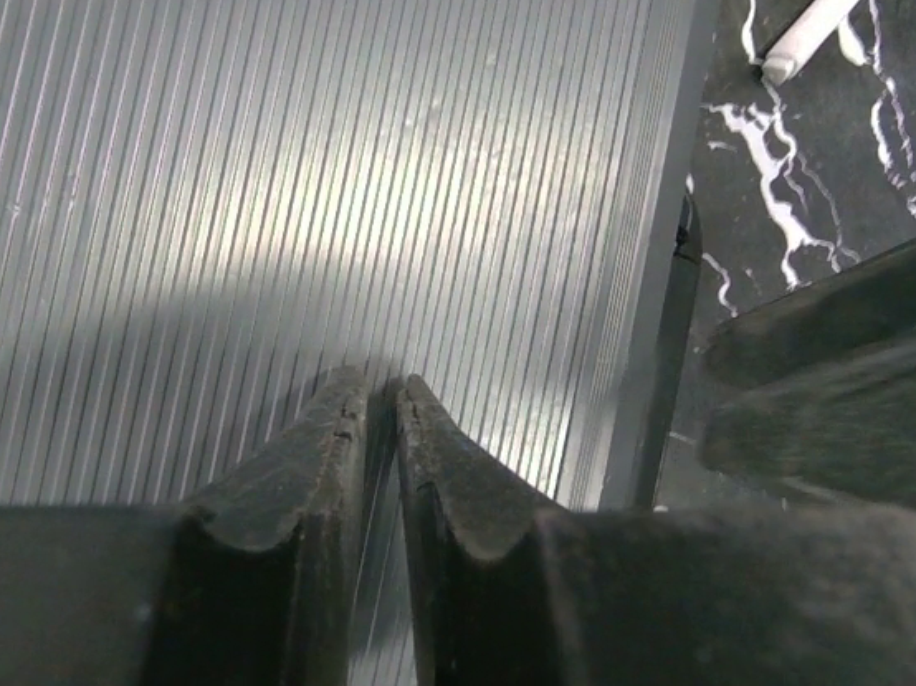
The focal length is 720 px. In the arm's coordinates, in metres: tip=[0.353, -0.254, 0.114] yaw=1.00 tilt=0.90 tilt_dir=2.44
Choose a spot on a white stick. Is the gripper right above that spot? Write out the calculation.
White stick: pixel (797, 42)
Going straight down, the gripper lands at: (377, 385)
Gap right in the picture ≈ 0.175 m
Gap up in the picture ≈ 0.118 m
Picture right, in the arm's axes = (cos(yaw), sin(yaw)) = (cos(1.00), sin(1.00)) = (0.540, 0.841)
Picture up, in the arm's axes = (-sin(yaw), cos(yaw)) = (-0.841, 0.540)
Move = gap right × picture right + gap up × picture up = 0.175 × (0.540, 0.841) + 0.118 × (-0.841, 0.540) = (-0.005, 0.211) m
Goal = tip + move = (0.353, -0.254) + (-0.005, 0.211) = (0.348, -0.043) m
Distance to move = √((-0.005)² + 0.211²) = 0.211 m
Lined up (within 0.02 m)? 0.211 ≥ 0.02, so no
